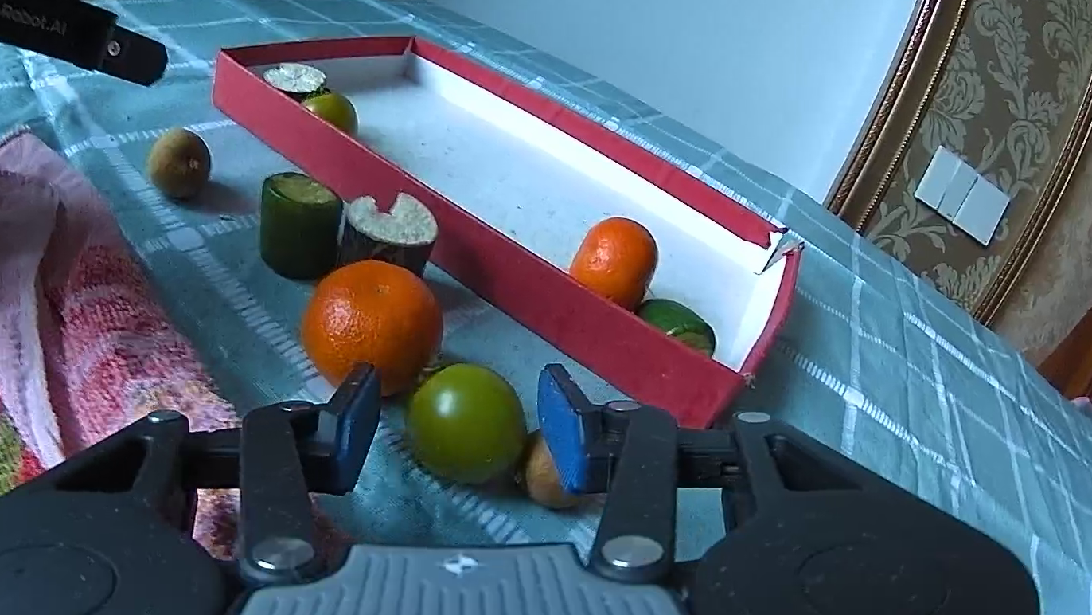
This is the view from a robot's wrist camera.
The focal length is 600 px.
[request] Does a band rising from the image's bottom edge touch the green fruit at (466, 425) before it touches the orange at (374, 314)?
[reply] yes
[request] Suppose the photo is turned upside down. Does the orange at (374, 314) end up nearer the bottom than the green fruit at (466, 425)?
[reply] yes
